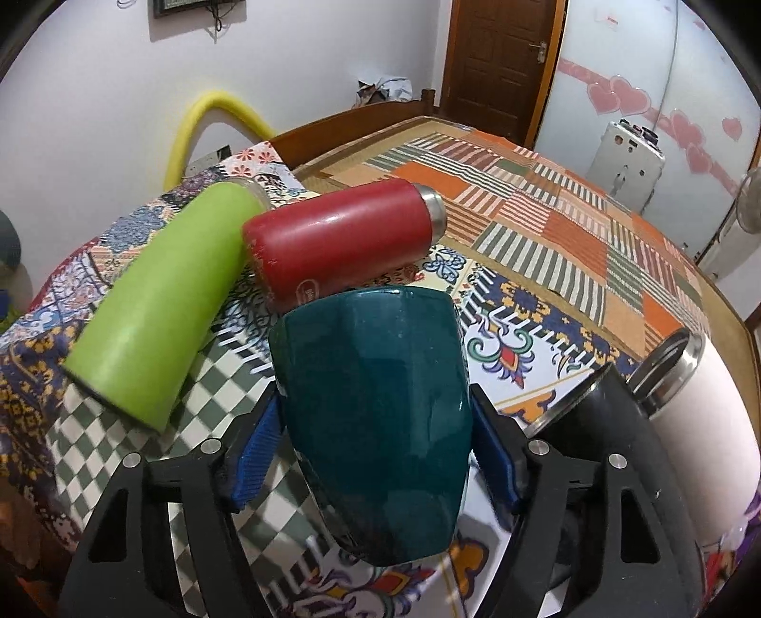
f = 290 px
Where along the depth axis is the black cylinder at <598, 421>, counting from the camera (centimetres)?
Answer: 7.6 cm.
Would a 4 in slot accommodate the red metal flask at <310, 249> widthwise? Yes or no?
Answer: Yes.
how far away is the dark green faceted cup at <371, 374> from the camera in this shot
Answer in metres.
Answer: 0.077 m.
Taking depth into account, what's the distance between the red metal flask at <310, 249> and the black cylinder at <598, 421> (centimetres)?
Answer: 14.9 cm.
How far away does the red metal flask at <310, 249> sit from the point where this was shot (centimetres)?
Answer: 14.4 cm.
